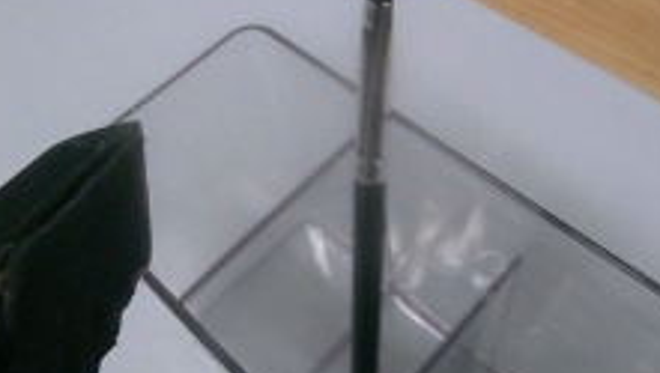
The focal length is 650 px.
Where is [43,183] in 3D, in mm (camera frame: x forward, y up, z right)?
(74, 0, -32)

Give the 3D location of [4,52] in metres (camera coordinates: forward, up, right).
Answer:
(0.320, 0.067, -0.160)

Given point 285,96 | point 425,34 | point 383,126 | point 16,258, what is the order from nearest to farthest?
point 16,258 → point 383,126 → point 285,96 → point 425,34

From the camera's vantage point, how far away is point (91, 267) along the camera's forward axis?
2.99 inches

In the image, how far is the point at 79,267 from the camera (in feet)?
0.24

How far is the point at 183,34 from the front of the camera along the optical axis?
1.023ft

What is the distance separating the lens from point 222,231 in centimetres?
20.3

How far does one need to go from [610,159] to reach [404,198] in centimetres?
12.4

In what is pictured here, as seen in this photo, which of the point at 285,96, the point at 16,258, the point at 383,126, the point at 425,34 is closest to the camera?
the point at 16,258

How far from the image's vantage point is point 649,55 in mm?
296

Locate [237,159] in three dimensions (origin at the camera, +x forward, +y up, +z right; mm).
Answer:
(185, 8, -26)

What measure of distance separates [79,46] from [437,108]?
0.581ft

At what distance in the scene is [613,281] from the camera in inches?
4.83

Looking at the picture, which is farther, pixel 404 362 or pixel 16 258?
pixel 404 362

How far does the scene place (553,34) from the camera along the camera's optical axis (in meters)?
0.31

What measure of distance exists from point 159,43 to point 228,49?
16.1cm

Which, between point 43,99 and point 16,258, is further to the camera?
point 43,99

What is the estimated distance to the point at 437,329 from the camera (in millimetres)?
220

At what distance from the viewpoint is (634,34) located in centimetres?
30.3

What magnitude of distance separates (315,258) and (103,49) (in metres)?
0.16

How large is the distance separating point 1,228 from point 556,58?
25.5cm

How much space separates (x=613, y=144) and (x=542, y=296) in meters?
0.13

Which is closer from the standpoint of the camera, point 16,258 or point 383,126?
point 16,258
